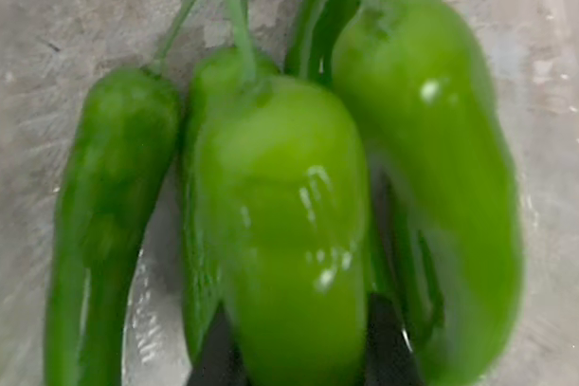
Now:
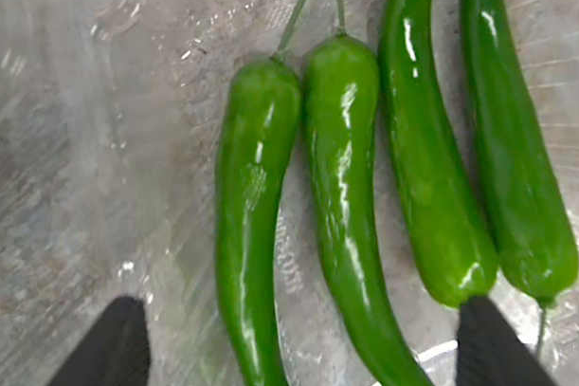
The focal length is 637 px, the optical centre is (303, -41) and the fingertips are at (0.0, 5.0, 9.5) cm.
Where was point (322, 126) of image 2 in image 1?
[200, 164]
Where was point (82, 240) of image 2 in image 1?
out of view
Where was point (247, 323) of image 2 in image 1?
out of view
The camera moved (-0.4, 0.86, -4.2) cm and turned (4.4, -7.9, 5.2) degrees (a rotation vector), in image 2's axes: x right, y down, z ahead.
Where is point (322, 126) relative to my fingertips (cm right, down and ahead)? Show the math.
Same point in image 1: (200, 164)
Lens distortion: small
With the camera's turn undone = (200, 164) rotated by (-4.4, 7.9, -5.2) degrees = (308, 222)
Disparity in y = 222 - 126 = 96 px
Pixels from centre = 222 - (-41) = 263 px
Depth = (focal length * move down - pixels from centre * move ahead) / disparity = (637 * 0.86 - 263 * (-4.2)) / 96 = (547.82 - (-1104.6)) / 96 = 1652.42 / 96 = 17.2 cm
Right of the camera ~ 0.5 cm
Down from the camera ~ 4.2 cm
Offset = (right, down, depth) - fingertips = (0.5, 4.2, 17.2) - (0.0, 5.0, 9.5) = (0.5, -0.8, 7.7) cm
Between the fingers? no
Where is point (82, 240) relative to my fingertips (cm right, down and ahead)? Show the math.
Same point in image 1: out of view, so can't triangulate
Depth by eye ~ 18.2 cm
Right of the camera ~ -6.3 cm
Down from the camera ~ 7.5 cm
Offset = (right, down, depth) - fingertips = (-6.3, 7.5, 18.2) - (0.0, 5.0, 9.5) = (-6.3, 2.5, 8.7) cm
Between the fingers? no
